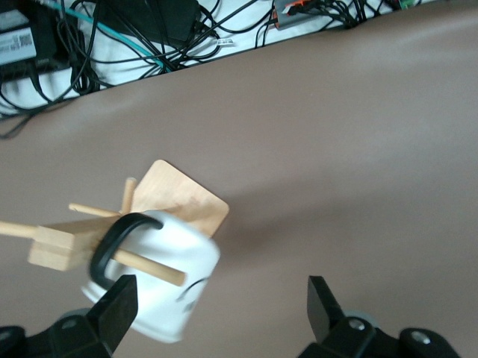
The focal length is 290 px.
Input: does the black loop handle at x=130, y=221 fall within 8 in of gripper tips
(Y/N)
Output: Y
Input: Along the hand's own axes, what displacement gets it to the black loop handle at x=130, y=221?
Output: 2.8 in left, 1.2 in up, 1.9 in forward
